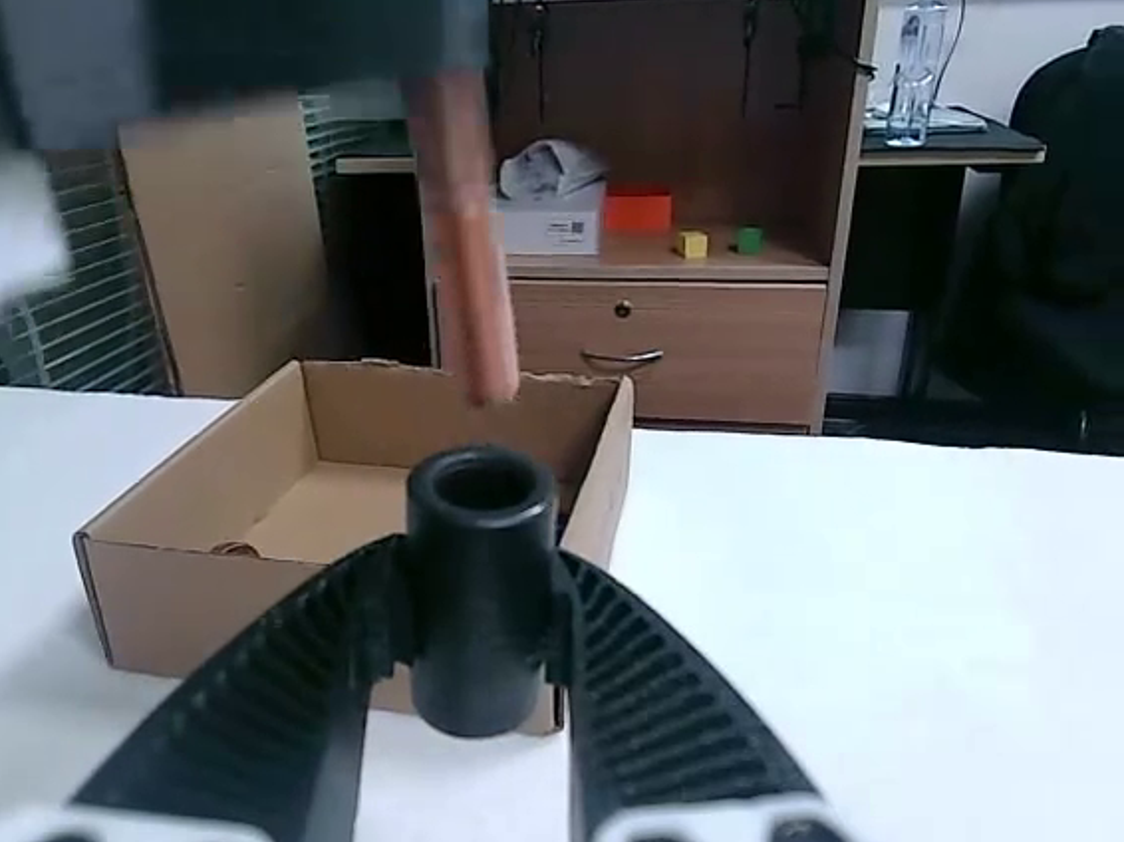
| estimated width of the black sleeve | 21mm |
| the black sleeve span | 43mm |
